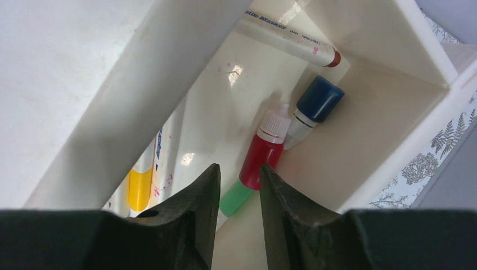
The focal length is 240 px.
Is the strip of image to the left of the red cap near x=337, y=55 narrower than the strip to its right?
(1) yes (2) no
(2) no

Suppose the image were accidentally flipped top-to-bottom. On which side of centre would the blue-capped bottle near x=322, y=97 then be, right or left?
(1) left (2) right
(2) right

